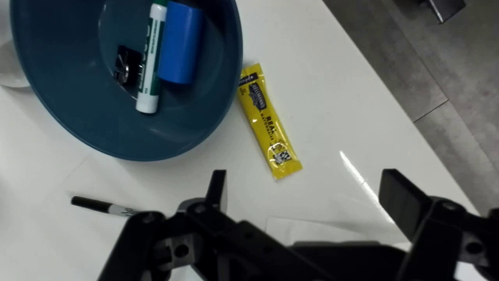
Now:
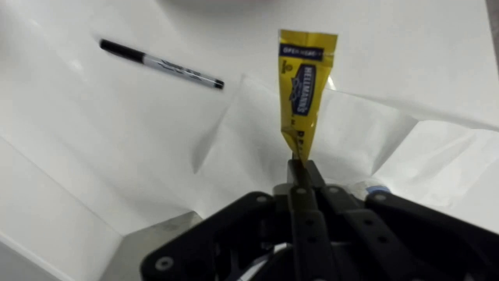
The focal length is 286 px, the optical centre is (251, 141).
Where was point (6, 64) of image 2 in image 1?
out of view
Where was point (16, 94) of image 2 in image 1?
[5, 250]
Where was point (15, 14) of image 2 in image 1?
[3, 183]
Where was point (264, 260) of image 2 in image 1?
on the gripper
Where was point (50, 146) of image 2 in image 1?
out of view
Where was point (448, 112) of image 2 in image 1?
hidden
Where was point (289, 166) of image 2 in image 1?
on the gripper
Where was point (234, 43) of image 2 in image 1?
[188, 187]
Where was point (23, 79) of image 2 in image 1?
[11, 236]
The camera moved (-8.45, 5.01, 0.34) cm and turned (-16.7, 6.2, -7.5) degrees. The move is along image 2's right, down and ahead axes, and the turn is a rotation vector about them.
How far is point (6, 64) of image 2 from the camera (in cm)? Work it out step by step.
Match in image 1: out of view, so can't triangulate
Depth ≈ 34.8 cm
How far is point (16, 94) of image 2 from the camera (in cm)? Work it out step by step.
Match in image 1: (5, 250)
Lens distortion: small
Without the rotation = (5, 250) rotated by (16.7, -6.2, 7.5) degrees = (-47, 133)
Parallax in x = -47 - 16 = -63 px
Pixels from centre = -47 - 251 = -298 px
Depth = (focal length × move right - pixels from centre × move ahead) / parallax = (286 × (-8.45) - (-298) × 0.34) / (-63) = (-2416.7 - (-101.32)) / (-63) = -2315.38 / (-63) = 36.8 cm
